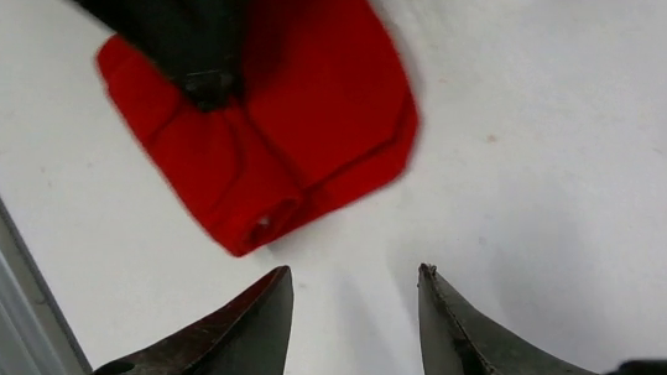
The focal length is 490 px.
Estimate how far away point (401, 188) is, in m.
0.194
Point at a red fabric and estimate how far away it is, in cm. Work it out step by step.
Location: (319, 131)
Edge pixels: (154, 161), (388, 36)
Apparent size = √((388 - 154)² + (161 - 36)²) = 265 px
True size ≈ 9.7 cm
Distance = focal length · true size / apparent size = 490 · 9.7 / 265 = 17.9 cm
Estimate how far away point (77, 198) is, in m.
0.235
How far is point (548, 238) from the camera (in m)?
0.185
